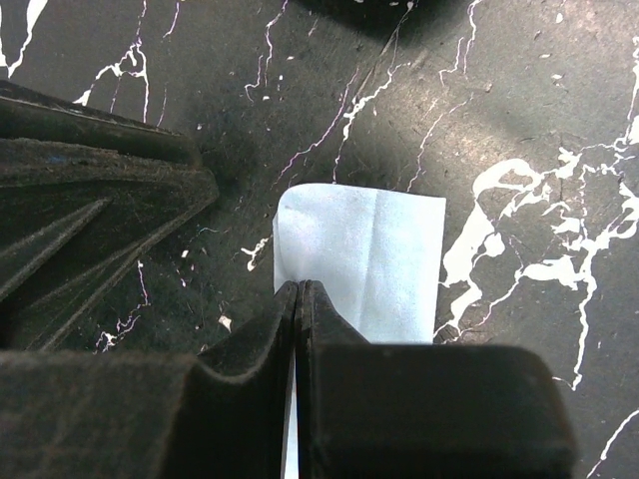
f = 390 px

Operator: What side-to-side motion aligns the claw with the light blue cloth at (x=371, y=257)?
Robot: Right: 2.8 cm.
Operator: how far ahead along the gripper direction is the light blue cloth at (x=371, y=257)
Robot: Approx. 0.8 cm.
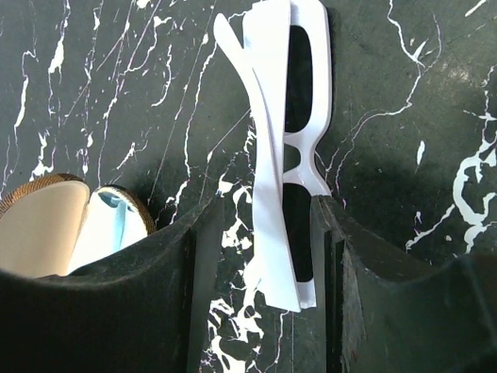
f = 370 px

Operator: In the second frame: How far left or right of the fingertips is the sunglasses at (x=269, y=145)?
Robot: Right: 0.1 cm.
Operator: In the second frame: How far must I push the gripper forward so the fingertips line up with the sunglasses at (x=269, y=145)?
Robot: Approx. 2.6 cm.
